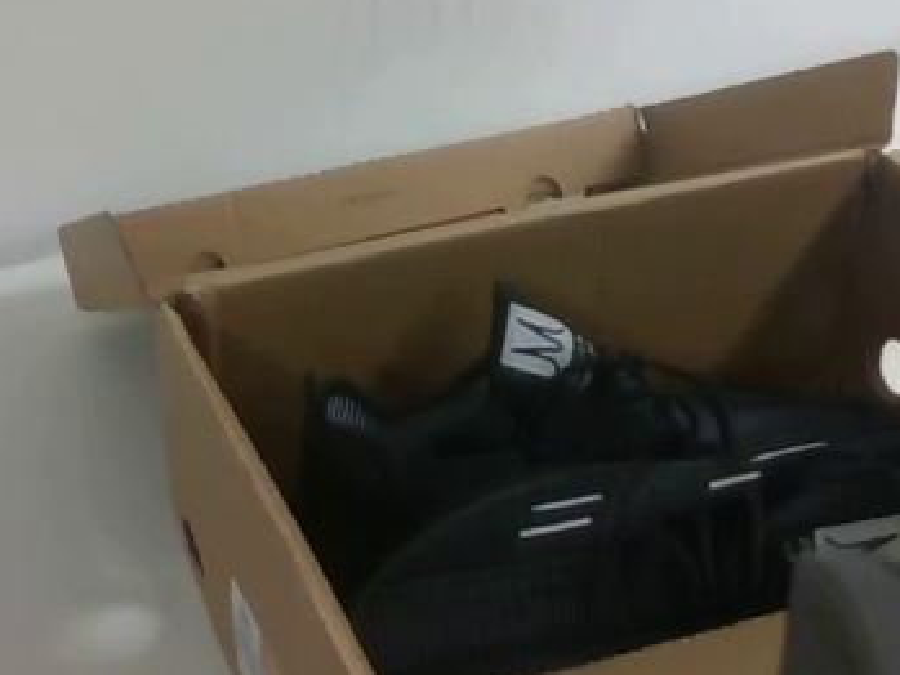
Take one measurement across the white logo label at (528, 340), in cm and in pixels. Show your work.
True size ≈ 2.6 cm
Edges: (505, 333), (571, 355)
Apparent size = sqrt((571 - 505)^2 + (355 - 333)^2) = 70 px
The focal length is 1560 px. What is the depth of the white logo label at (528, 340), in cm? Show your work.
Distance from the camera = focal length * true size / apparent size = 1560 * 2.6 / 70 = 57.9 cm
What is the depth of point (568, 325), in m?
0.632
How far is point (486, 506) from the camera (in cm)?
53.3
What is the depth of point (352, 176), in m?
0.773
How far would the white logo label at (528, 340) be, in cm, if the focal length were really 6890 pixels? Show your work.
Distance from the camera = focal length * true size / apparent size = 6890 * 2.6 / 70 = 255.9 cm
